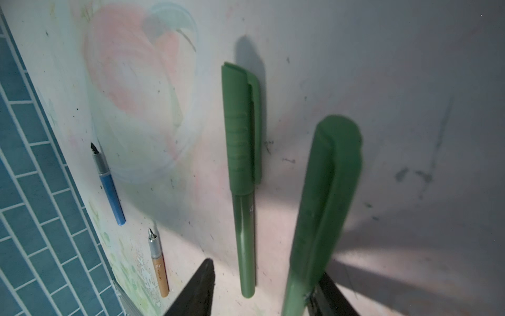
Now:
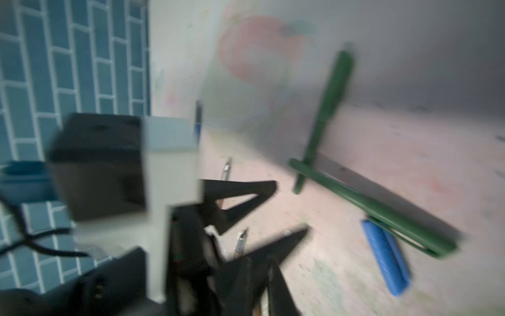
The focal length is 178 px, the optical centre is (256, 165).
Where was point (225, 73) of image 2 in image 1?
[107, 103]
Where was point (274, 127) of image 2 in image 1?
[187, 184]
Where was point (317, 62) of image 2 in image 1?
[209, 81]
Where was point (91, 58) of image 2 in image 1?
out of view
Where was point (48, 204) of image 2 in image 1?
out of view
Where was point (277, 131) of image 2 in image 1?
[193, 191]
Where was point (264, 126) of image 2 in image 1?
[175, 182]
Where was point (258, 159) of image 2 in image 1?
[184, 226]
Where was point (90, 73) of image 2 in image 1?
out of view
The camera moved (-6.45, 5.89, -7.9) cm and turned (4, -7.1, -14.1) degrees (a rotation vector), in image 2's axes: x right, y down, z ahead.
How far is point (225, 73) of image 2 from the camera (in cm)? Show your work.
Same point in image 1: (107, 103)
Lens distortion: small, but non-square pixels can throw off triangulation
Depth ≈ 29.2 cm
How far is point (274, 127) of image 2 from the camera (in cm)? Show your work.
Same point in image 1: (187, 184)
Lens distortion: small
Corrected for the turn = (187, 184) rotated by (-4, 7.1, 14.1) degrees = (207, 181)
Parallax in x = 207 - 274 = -67 px
Pixels from centre = 207 - 256 = -49 px
Depth = (focal length · move right - pixels from centre · move ahead) / parallax = (178 · (-6.45) - (-49) · (-7.9)) / (-67) = (-1148.1 - 387.1) / (-67) = -1535.2 / (-67) = 22.9 cm
